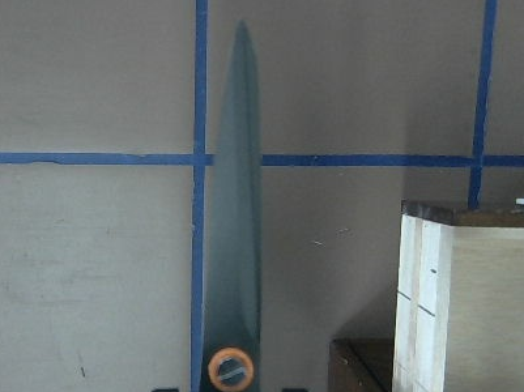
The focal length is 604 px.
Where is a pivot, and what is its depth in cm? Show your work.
Position in the image: (233, 367)
Opposite edges: (207, 373), (254, 368)
Size in the image = sqrt((254 - 207)^2 + (373 - 368)^2) = 47 px
Actual size ≈ 1.1 cm
Depth = focal length * actual size / size in the image = 604 * 1.1 / 47 = 14.1 cm
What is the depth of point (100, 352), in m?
0.550
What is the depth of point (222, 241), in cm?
14.2
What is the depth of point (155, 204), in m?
0.529
